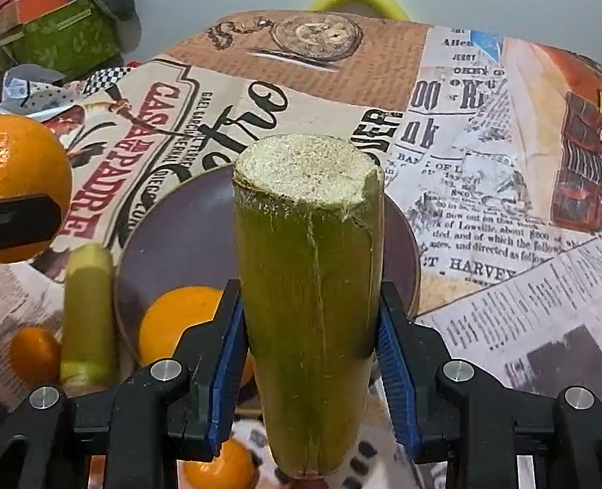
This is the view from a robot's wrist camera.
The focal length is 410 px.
In this image, the depth of pixel (373,214) is roughly 8.9 cm.
In this image, the depth of pixel (419,332) is roughly 9.5 cm.
In this image, the depth of pixel (370,487) is roughly 17.9 cm.
In this image, the depth of pixel (582,241) is roughly 26.0 cm.
In this image, the depth of pixel (322,442) is roughly 12.0 cm.
In this image, the depth of pixel (80,304) is roughly 22.5 cm.
The depth of pixel (38,139) is 14.0 cm.
